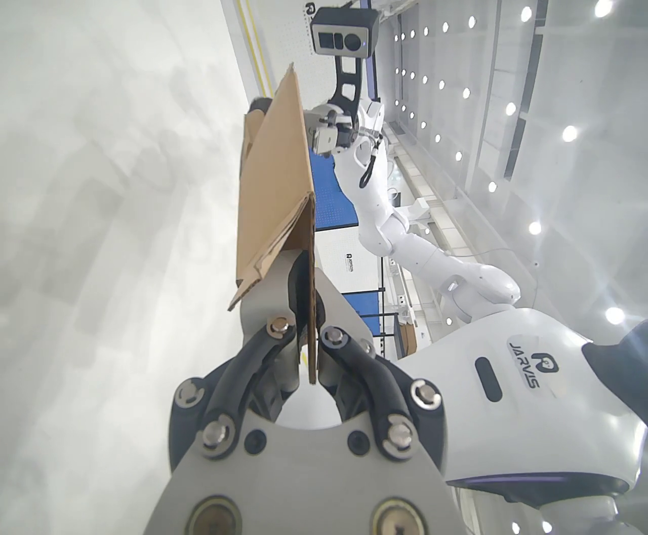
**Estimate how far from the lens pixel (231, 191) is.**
44.1cm

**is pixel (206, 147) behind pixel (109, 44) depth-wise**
yep

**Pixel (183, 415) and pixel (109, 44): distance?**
32.9cm

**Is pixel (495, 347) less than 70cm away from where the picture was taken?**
yep

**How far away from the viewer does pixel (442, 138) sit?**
580.7cm

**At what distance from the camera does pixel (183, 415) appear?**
6.5cm

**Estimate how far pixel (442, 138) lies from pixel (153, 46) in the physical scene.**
720.3cm

